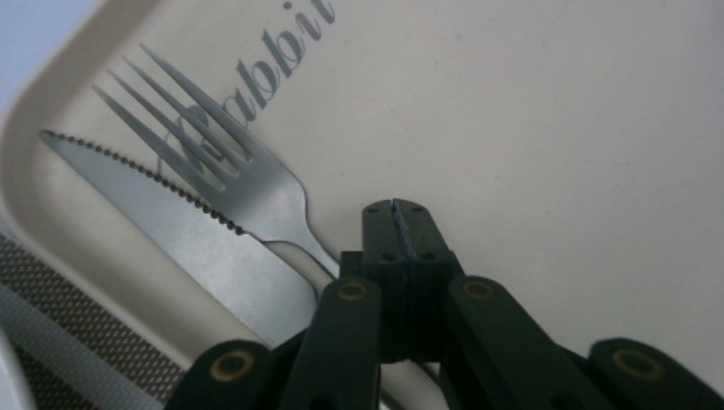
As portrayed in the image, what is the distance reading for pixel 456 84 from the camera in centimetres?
12.4

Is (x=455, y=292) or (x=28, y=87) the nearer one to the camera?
(x=455, y=292)

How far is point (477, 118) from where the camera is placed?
0.400 ft

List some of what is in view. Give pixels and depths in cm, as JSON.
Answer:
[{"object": "serrated knife", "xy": [186, 238], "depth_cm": 11.4}, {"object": "tray", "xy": [554, 128], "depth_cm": 12.1}, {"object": "fork", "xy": [248, 183], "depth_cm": 11.7}]

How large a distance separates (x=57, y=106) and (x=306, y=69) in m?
0.080

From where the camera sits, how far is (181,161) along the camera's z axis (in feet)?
0.389

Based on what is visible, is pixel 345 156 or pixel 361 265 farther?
pixel 345 156

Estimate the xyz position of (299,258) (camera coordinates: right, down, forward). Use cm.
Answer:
(-1.9, 1.6, 11.5)

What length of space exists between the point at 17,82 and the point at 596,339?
0.680 ft

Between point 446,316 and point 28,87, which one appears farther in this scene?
point 28,87

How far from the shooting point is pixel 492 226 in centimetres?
11.7

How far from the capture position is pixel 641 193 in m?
0.118

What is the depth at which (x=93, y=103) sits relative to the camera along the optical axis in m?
0.122

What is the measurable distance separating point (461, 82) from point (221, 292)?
0.102 m

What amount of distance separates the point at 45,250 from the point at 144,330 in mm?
37

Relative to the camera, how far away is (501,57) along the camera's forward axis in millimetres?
125

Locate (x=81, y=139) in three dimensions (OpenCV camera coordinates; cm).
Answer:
(-9.1, -2.1, 11.9)

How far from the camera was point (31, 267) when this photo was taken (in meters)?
0.111
